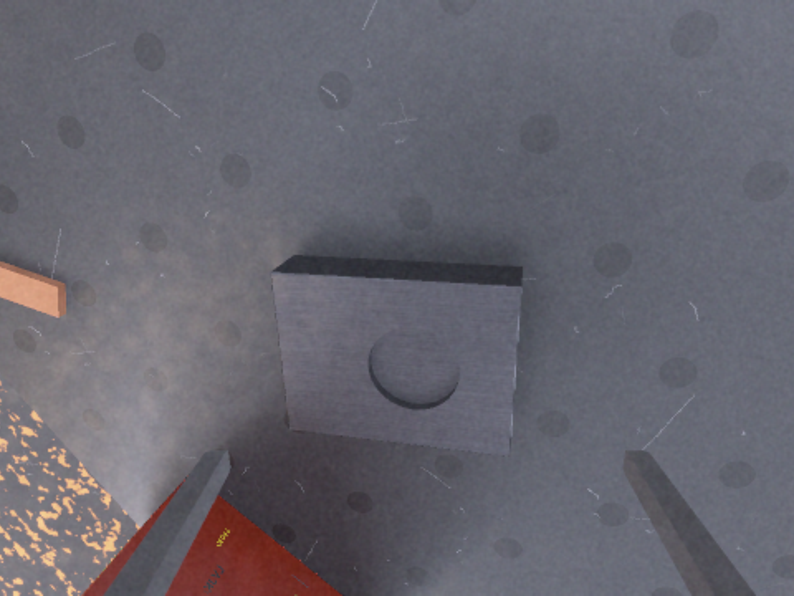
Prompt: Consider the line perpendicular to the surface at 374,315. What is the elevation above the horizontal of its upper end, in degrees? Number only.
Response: 90

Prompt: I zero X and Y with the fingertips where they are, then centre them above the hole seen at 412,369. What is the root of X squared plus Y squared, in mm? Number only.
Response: 11

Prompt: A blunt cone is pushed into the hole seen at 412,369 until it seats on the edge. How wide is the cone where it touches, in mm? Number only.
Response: 29

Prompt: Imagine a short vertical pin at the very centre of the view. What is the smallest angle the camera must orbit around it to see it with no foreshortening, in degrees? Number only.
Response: 64

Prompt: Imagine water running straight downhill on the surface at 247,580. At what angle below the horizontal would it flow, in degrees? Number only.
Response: 90

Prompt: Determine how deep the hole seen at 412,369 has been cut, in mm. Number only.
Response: 4

